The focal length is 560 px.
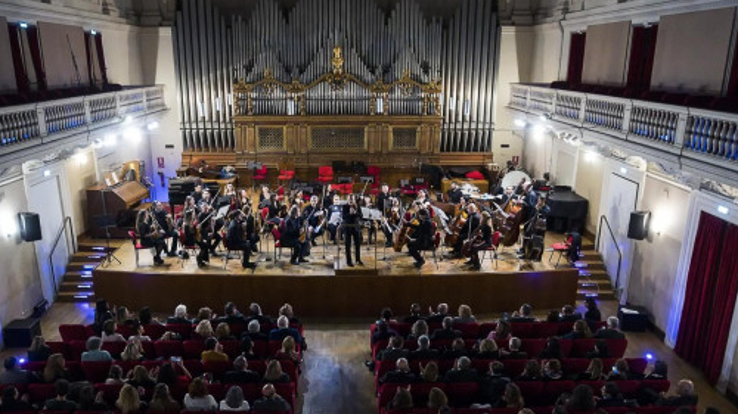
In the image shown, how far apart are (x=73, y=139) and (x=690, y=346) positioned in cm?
1385

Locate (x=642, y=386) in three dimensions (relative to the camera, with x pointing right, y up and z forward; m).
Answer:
(4.02, -2.66, 8.39)

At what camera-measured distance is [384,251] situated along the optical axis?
14.0 m

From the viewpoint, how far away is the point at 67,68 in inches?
590

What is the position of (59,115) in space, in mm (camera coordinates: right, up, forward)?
(-6924, 2035, 12468)

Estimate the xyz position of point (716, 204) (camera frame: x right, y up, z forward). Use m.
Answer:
(6.06, 0.04, 10.06)

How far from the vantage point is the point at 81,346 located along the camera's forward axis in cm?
956

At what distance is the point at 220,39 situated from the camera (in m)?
19.3

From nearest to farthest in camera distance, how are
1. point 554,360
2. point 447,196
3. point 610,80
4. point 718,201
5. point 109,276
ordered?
point 554,360 → point 718,201 → point 109,276 → point 610,80 → point 447,196

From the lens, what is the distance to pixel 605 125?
12700 mm

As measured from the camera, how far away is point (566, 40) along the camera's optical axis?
695 inches

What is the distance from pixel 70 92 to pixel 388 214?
8841mm

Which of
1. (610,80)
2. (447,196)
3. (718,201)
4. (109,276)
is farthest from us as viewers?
(447,196)

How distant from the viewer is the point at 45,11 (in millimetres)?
13936

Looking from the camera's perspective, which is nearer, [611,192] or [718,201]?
[718,201]

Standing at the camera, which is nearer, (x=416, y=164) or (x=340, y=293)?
(x=340, y=293)

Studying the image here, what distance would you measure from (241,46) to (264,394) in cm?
1439

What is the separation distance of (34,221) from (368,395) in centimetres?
785

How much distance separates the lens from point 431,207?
13612 millimetres

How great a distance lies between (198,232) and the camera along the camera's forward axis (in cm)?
1265

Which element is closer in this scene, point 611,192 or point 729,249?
point 729,249

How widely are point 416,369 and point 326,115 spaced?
12.2 metres

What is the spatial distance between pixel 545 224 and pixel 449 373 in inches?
284
